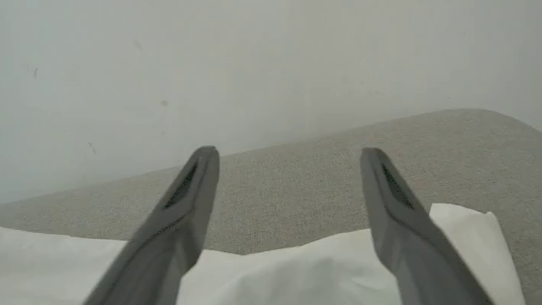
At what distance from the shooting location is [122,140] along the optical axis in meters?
0.58

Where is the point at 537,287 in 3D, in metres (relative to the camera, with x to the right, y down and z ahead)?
(0.165, 0.084, 0.231)

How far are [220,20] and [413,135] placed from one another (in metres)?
0.29

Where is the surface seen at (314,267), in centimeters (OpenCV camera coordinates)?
(2.6, 6.9, 23.3)

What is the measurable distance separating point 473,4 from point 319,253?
0.46 m

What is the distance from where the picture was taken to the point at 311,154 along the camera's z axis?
430 millimetres

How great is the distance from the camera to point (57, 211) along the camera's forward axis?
41.3 centimetres

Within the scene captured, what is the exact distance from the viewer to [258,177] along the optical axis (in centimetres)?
39.8

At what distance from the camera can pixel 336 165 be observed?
39.5 cm

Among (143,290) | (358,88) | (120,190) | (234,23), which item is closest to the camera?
(143,290)

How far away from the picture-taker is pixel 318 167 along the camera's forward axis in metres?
0.40

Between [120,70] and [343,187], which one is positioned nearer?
[343,187]

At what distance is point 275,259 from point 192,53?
0.36 m

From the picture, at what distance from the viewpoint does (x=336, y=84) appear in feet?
1.81

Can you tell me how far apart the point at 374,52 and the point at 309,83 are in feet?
0.35

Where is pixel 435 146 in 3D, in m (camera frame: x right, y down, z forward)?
(0.175, -0.005, 0.394)

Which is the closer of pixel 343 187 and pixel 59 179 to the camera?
pixel 343 187

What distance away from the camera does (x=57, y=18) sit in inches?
18.79

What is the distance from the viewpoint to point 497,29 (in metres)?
0.52

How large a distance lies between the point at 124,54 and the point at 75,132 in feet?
0.48

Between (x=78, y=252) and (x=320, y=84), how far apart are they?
382mm

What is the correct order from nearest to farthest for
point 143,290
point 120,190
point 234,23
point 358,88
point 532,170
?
point 143,290 < point 532,170 < point 120,190 < point 234,23 < point 358,88

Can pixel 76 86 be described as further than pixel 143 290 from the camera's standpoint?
Yes
